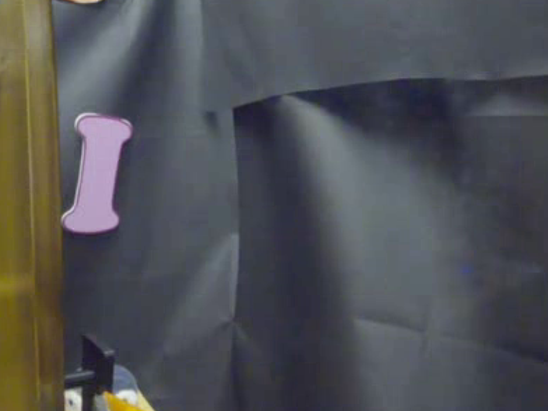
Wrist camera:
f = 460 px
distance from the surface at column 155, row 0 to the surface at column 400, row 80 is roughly 74.8 cm
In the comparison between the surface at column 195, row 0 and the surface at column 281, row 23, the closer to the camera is the surface at column 281, row 23.
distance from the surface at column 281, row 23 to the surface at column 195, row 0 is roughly 45.3 cm
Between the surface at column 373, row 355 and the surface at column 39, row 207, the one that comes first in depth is the surface at column 39, row 207.
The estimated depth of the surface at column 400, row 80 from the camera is 69.0 cm.
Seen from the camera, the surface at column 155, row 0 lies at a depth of 108.6 cm.
